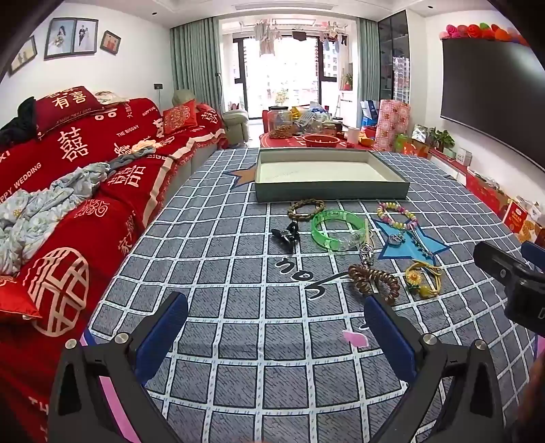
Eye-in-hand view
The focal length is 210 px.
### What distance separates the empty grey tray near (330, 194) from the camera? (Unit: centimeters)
34.6 cm.

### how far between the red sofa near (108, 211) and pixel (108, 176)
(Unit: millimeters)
410 mm.

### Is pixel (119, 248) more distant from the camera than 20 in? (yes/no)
Yes.

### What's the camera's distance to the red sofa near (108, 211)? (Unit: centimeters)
64.4 cm.

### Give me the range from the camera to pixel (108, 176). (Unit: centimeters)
86.9 cm.

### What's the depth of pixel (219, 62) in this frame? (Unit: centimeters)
246.4 cm.

